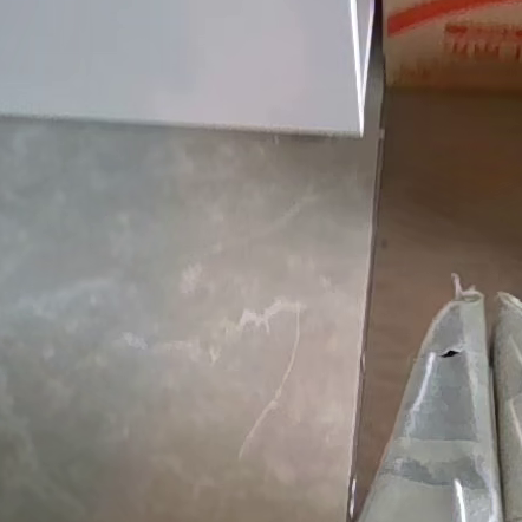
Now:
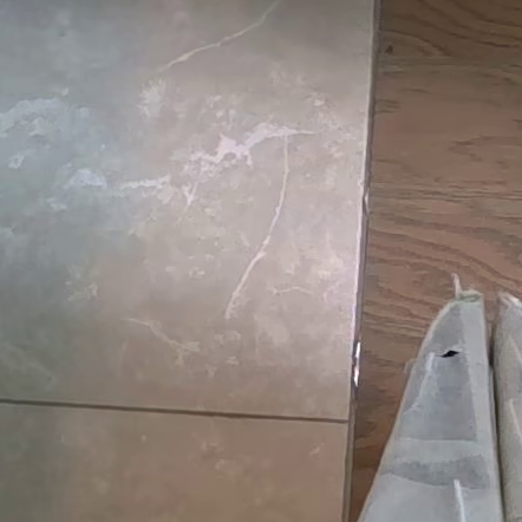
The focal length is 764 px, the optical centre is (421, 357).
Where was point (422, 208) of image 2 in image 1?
[410, 367]
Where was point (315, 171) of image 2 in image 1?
[321, 337]
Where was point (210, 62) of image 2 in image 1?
[239, 252]
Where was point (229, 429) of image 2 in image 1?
out of view
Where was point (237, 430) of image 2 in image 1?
out of view
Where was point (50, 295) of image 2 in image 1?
[87, 436]
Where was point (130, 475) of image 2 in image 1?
out of view
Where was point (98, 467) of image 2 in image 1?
out of view
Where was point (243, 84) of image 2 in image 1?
[265, 270]
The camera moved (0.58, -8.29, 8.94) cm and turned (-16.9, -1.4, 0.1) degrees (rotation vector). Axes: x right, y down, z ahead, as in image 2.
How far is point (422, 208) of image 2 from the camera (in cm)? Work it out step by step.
Same point in image 1: (410, 367)
Lens distortion: small
Corrected for the turn = (410, 367) rotated by (16.9, 1.4, -0.1) degrees = (429, 136)
Disparity in y = 136 - 208 = -72 px
Pixels from centre = 136 - 357 = -221 px
Depth = (focal length * move down - pixels from centre * move ahead) / disparity = (764 * (-8.29) - (-221) * 8.94) / (-72) = (-6333.56 - (-1975.74)) / (-72) = -4357.82 / (-72) = 60.5 cm
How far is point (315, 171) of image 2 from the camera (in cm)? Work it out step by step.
Same point in image 1: (321, 337)
Lens distortion: small
Corrected for the turn = (321, 337) rotated by (16.9, 1.4, -0.1) degrees = (335, 103)
Disparity in y = 103 - 171 = -68 px
Pixels from centre = 103 - 357 = -254 px
Depth = (focal length * move down - pixels from centre * move ahead) / disparity = (764 * (-8.29) - (-254) * 8.94) / (-68) = (-6333.56 - (-2270.76)) / (-68) = -4062.8 / (-68) = 59.7 cm
